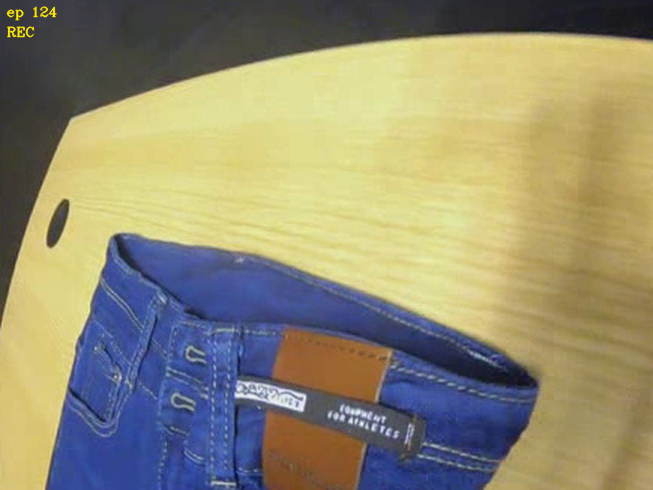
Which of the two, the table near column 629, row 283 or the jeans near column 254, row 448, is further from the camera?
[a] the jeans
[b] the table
[a]
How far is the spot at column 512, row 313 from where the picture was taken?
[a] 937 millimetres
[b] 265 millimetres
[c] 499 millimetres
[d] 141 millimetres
[d]
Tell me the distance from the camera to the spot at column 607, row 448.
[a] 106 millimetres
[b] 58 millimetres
[a]
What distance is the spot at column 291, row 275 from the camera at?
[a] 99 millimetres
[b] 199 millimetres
[b]
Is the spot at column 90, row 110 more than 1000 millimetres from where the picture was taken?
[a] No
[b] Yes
[a]
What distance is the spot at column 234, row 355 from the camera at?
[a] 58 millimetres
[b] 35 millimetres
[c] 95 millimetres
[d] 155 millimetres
[d]
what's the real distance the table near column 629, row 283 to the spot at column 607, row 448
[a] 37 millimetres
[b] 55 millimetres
[b]
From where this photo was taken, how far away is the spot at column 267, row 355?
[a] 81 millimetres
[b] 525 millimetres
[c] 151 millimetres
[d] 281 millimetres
[c]
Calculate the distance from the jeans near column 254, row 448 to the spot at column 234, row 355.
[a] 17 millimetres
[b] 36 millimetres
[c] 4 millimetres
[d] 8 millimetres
[b]
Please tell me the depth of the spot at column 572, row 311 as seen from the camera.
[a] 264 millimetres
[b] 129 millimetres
[b]
